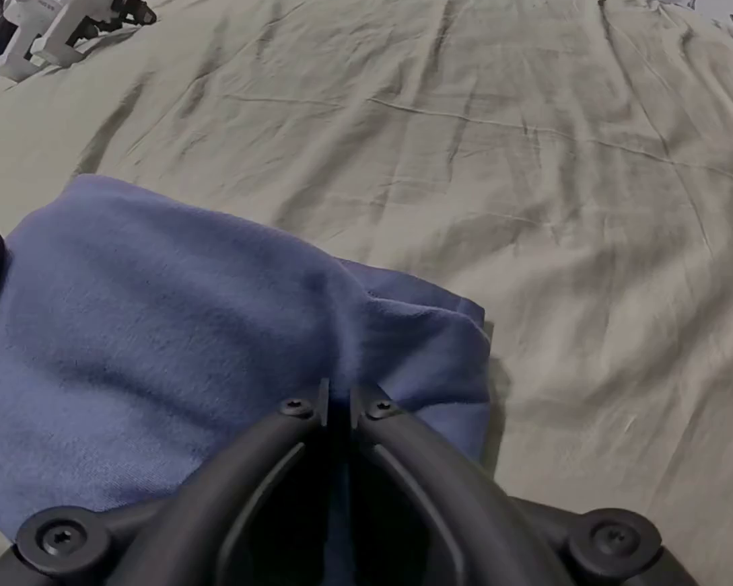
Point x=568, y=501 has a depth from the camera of 11.7 cm.
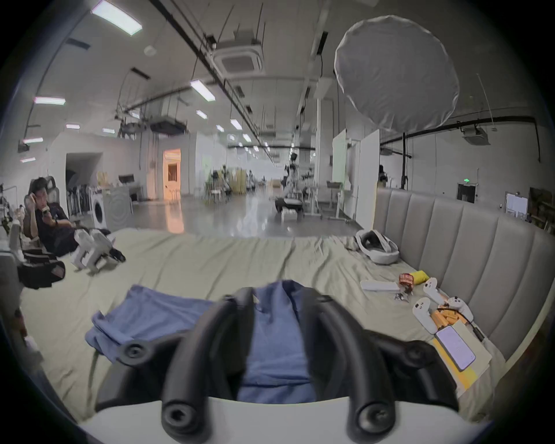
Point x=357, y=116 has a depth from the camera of 511.3 cm.
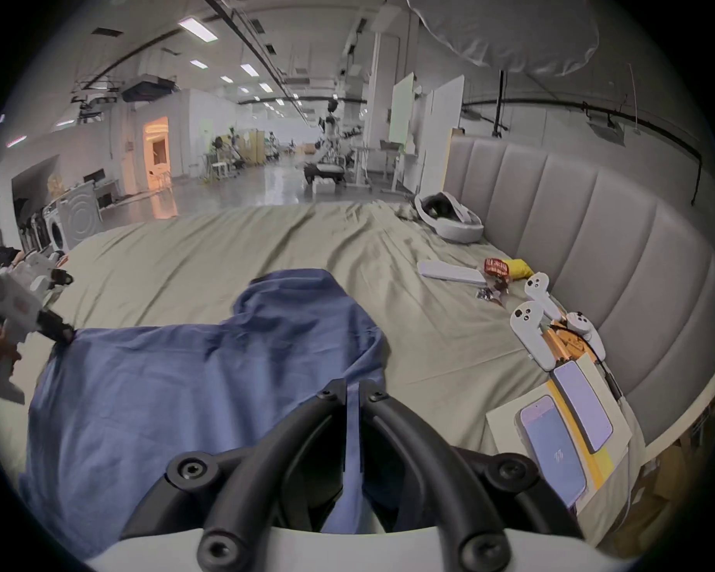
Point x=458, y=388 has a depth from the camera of 23.4 cm.
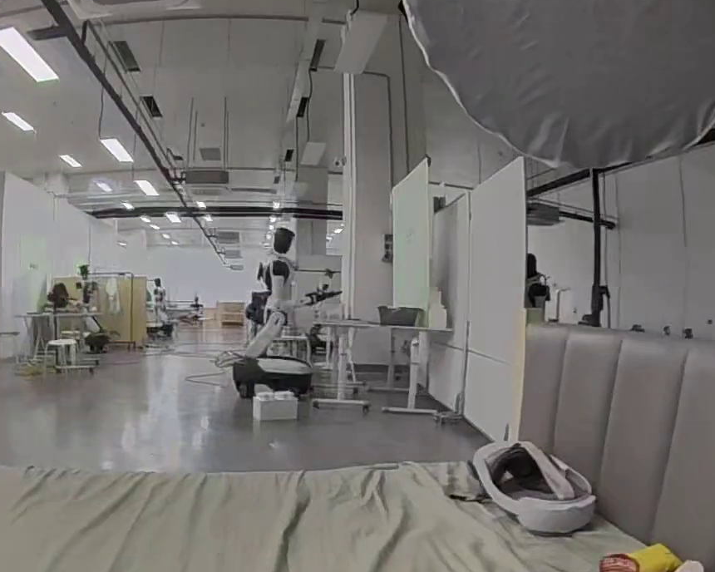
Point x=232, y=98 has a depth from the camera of 701.8 cm.
